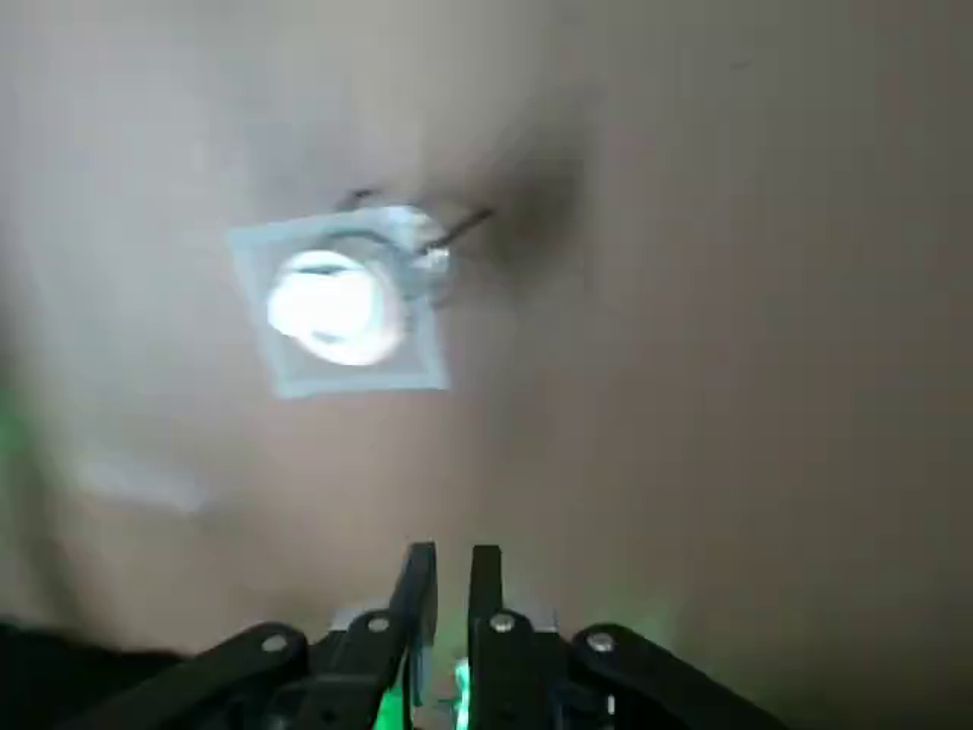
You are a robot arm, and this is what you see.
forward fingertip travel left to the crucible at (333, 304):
0.235 meters
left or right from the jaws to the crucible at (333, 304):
left
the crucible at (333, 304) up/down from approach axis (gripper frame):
up by 0.069 meters
